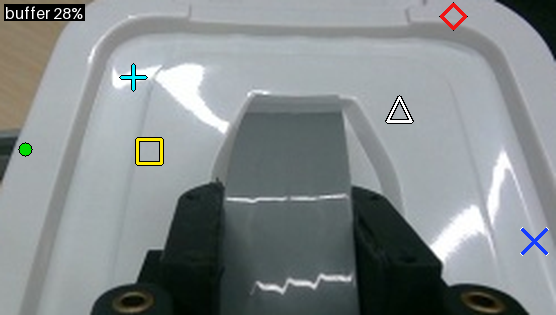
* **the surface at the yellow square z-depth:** 13.7 cm
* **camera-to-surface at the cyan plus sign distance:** 16.2 cm
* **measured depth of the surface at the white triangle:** 14.6 cm
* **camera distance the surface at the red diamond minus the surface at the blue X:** 6.4 cm
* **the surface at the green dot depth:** 12.5 cm
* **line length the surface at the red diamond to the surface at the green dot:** 14.2 cm
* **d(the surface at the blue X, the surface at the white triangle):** 5.3 cm
